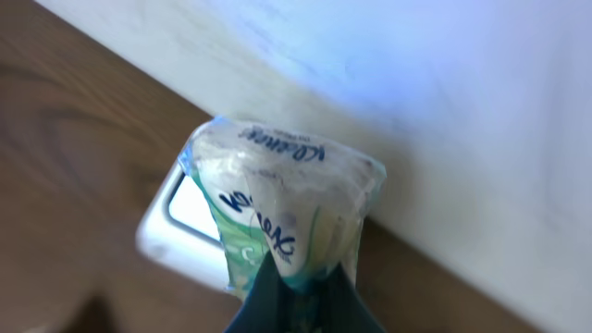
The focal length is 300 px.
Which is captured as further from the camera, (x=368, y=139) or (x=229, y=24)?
(x=368, y=139)

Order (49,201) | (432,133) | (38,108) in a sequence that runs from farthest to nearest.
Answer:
1. (38,108)
2. (49,201)
3. (432,133)

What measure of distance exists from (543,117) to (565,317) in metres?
0.288

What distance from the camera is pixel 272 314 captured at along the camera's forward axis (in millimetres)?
60

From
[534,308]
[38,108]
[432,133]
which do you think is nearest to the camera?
[432,133]

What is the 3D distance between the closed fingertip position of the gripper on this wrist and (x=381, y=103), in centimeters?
18.8

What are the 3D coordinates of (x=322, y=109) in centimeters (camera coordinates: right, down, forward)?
(2.7, -5.2, 28.2)

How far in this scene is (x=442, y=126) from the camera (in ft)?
0.768

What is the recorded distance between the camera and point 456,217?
0.310 meters

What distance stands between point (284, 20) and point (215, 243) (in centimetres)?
18.0

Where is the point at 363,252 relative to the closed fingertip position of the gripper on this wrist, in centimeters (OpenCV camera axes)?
(7.6, 6.1, 23.2)

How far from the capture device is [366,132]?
0.276 m

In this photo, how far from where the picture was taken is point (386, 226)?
0.346 m

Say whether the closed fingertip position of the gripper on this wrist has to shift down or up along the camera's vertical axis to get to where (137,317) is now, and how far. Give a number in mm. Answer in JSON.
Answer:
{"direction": "down", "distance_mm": 96}

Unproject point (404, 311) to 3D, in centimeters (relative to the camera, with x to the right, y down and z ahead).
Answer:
(11.6, 15.2, 31.1)

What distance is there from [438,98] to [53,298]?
1.137ft

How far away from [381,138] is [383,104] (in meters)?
0.039

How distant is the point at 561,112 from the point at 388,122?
113 millimetres

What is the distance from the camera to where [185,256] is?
0.244m

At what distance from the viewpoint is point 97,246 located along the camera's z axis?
27.0 centimetres

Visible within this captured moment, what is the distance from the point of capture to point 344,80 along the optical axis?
0.247m

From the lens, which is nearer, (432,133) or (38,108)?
(432,133)

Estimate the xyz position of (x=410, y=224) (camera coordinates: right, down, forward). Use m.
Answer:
(0.135, 0.068, 0.347)

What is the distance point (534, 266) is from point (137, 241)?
0.400 m

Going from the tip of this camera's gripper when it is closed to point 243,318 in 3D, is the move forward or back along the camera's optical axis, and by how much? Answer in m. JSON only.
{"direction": "back", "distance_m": 0.036}

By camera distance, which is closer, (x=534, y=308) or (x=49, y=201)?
(x=49, y=201)

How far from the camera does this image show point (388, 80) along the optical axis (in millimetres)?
228
